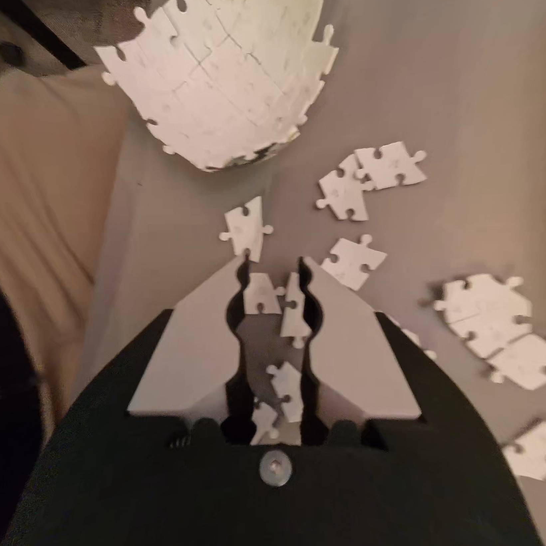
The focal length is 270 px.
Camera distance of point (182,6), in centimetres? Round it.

Roughly 17 cm

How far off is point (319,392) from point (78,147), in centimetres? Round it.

Roughly 30 cm

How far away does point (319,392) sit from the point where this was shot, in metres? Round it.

Roughly 0.07 m

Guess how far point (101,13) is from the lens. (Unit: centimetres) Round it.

Roughly 102 cm

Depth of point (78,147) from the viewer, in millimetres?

Roughly 247 mm

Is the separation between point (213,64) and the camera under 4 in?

Nope

